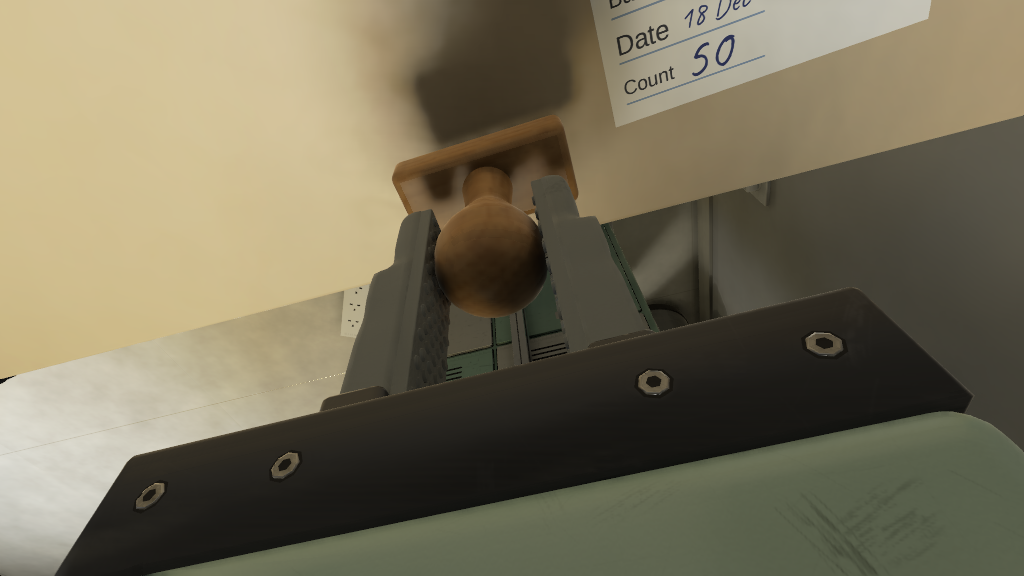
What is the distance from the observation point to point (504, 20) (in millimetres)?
179

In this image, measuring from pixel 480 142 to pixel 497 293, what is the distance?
6.8 centimetres

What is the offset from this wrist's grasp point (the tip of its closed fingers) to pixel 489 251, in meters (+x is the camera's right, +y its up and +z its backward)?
(0.002, -0.012, 0.034)

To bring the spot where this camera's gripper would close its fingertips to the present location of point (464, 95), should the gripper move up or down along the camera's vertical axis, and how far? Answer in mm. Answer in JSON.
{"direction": "up", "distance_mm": 58}

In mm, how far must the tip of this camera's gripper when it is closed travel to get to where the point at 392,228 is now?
94

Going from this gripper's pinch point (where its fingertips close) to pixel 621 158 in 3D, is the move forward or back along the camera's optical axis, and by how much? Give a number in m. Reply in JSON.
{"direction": "forward", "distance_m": 0.065}

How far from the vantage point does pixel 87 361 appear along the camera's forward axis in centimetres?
144.9

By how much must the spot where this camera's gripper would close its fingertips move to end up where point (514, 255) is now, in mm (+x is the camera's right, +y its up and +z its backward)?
(8, -13, 33)

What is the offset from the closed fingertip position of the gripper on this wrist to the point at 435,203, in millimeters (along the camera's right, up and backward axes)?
(-20, 9, -18)

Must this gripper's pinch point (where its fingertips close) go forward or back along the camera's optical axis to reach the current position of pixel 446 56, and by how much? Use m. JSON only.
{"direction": "forward", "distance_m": 0.034}

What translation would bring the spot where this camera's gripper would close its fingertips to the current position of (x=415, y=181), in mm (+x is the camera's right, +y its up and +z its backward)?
(-26, 15, -12)

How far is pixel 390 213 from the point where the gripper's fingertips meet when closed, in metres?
0.090

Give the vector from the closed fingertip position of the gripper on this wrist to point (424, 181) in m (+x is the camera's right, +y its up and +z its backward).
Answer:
(-0.023, 0.016, -0.012)

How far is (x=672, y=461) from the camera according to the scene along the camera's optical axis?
0.169 feet

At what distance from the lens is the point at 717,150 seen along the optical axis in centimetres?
21.6

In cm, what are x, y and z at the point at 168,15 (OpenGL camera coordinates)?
(-12.4, 9.8, -17.1)

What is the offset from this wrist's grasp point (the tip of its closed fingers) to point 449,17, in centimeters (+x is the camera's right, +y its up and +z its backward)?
(-1.6, 8.0, -2.6)

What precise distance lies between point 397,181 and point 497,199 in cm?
4.5

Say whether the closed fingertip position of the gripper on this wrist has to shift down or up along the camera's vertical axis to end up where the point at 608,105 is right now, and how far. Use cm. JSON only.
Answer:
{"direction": "up", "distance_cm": 5.6}
